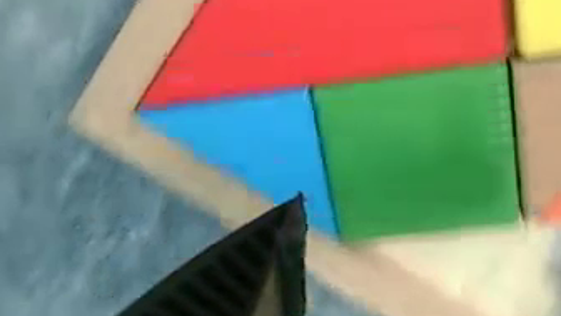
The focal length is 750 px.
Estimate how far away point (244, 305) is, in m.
0.104
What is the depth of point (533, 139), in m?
0.139
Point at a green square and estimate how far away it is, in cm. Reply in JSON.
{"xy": [418, 144], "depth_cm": 14.0}
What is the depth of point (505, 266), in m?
0.159
